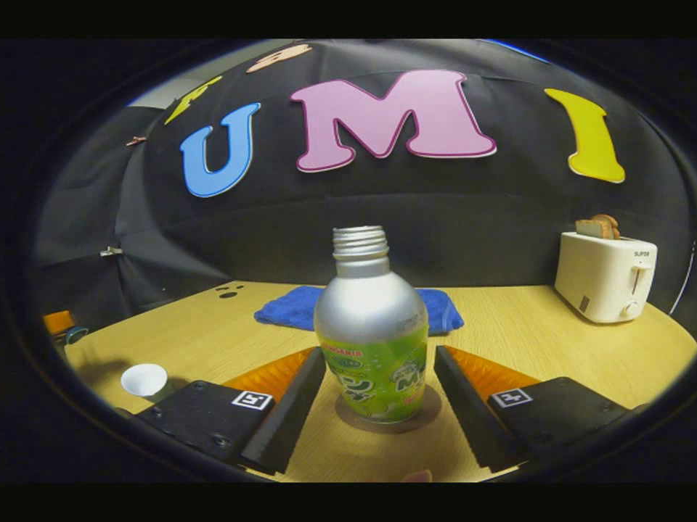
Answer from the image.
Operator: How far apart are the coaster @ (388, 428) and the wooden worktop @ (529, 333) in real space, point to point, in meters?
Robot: about 0.213m
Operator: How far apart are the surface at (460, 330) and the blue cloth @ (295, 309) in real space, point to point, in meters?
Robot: about 0.257m
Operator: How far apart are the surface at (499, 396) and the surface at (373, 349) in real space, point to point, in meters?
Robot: about 0.065m
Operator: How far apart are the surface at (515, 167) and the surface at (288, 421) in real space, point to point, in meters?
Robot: about 0.434m
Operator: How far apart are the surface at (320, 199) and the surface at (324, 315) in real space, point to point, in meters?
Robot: about 0.340m
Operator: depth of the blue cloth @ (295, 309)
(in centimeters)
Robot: about 36.8cm
